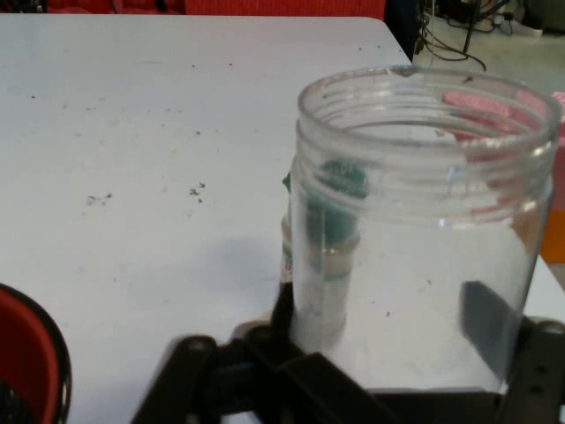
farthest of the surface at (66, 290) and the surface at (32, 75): the surface at (32, 75)
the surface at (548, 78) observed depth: 2.027 m
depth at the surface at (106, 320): 0.307 m
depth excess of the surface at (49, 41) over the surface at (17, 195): 0.245 m
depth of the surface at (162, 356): 0.288 m
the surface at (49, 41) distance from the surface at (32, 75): 0.100 m
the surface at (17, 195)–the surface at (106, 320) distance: 0.152 m
